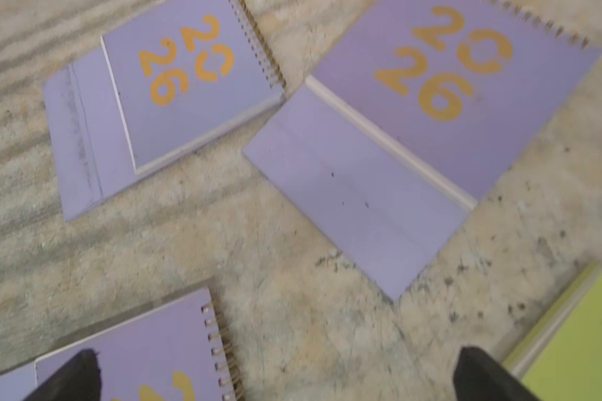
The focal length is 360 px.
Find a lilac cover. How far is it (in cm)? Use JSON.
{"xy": [473, 146], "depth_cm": 23.9}
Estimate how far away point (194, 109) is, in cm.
29.9
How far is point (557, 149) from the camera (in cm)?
23.9
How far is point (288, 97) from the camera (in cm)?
30.0
